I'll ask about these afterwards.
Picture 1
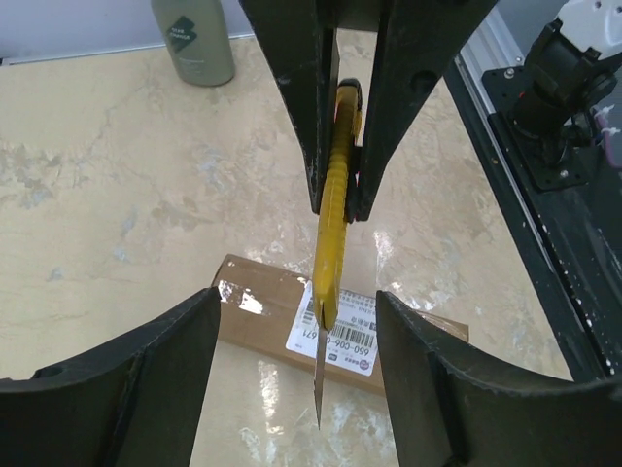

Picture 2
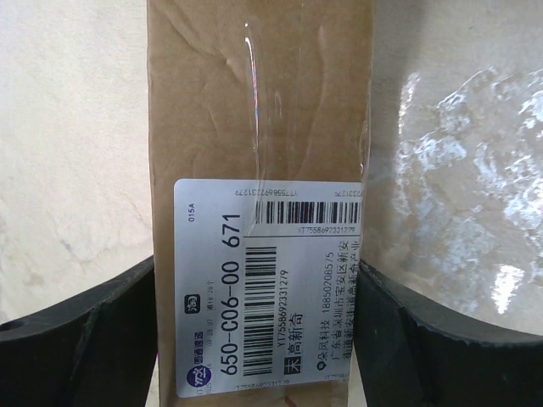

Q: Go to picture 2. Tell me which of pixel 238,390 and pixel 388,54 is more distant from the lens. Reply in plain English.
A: It's pixel 388,54.
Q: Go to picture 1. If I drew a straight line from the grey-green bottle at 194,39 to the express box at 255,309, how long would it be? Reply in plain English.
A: It comes to 342 mm.
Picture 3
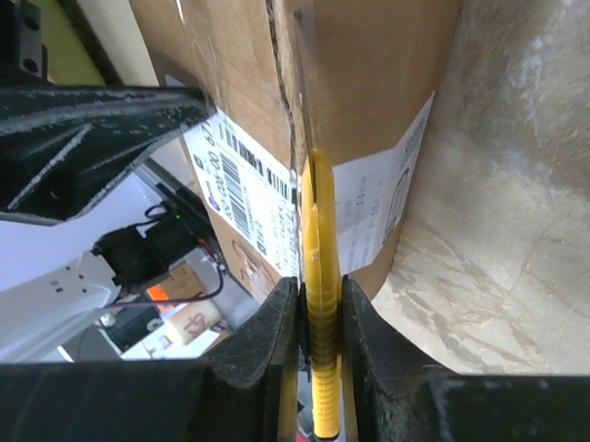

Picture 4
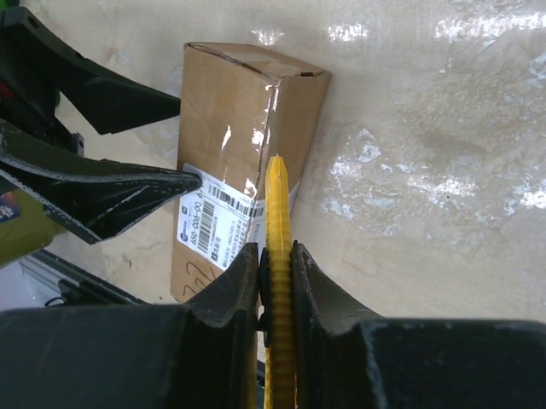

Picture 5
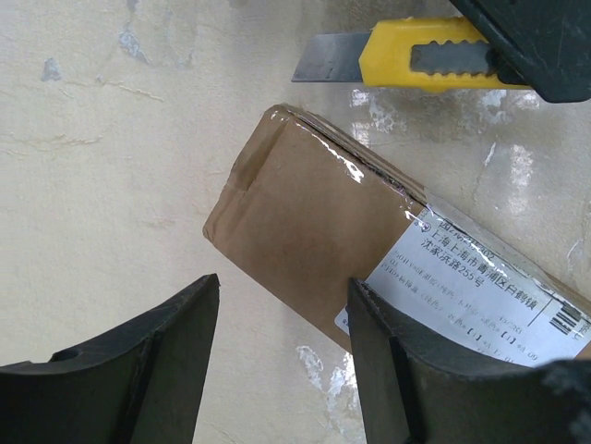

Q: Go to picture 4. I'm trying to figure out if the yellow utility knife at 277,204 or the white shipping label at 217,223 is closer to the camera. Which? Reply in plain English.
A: The yellow utility knife is closest.
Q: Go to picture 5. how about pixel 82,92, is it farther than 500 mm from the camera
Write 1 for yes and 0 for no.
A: 0
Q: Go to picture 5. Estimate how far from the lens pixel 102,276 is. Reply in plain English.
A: Approximately 275 mm.
